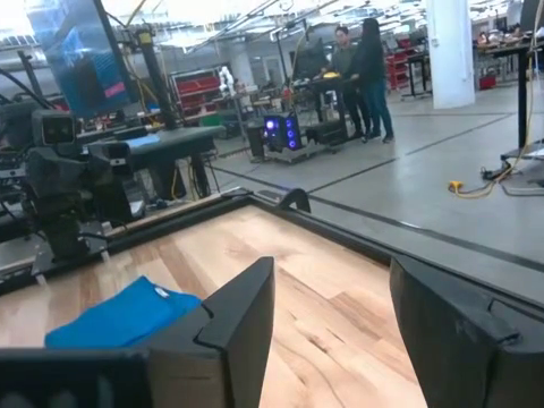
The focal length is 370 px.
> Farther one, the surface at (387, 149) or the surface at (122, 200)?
the surface at (387, 149)
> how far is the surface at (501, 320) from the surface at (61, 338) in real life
50 centimeters
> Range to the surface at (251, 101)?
514 centimeters
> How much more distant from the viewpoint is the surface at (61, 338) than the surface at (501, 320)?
38 centimeters
